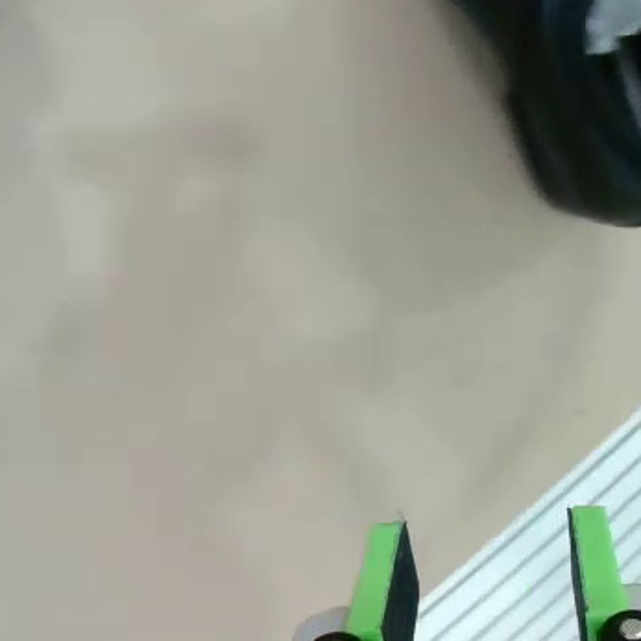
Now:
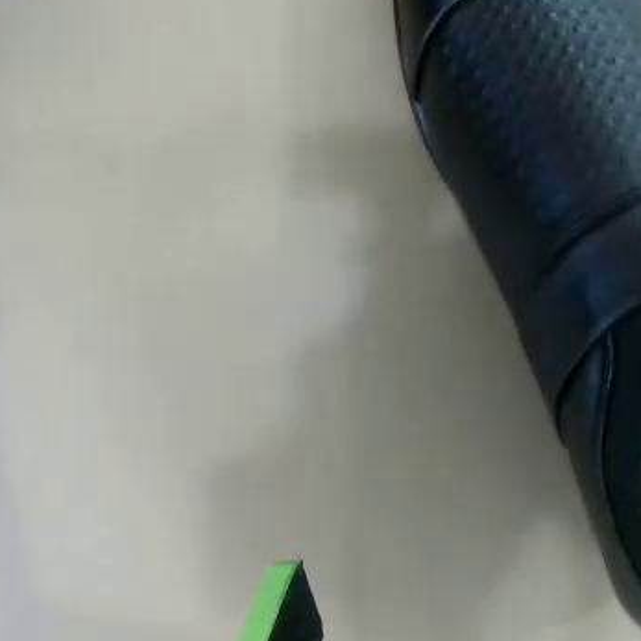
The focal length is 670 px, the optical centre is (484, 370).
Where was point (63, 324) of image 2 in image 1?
[123, 78]
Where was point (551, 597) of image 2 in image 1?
[517, 240]
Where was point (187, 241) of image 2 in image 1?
[221, 2]
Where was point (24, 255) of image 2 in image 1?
[83, 34]
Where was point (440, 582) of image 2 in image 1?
[437, 236]
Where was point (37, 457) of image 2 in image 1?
[102, 195]
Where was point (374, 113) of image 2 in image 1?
out of view
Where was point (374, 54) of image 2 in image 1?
out of view
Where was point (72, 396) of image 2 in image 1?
[134, 134]
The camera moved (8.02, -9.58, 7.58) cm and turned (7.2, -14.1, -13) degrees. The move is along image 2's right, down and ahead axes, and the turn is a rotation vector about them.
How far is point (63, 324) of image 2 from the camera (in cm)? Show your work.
Match in image 1: (123, 78)
Lens distortion: too large to triangulate
Depth by eye ≈ 19.2 cm
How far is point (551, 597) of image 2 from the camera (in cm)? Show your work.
Match in image 1: (517, 240)
Lens distortion: too large to triangulate
Depth by eye ≈ 24.4 cm
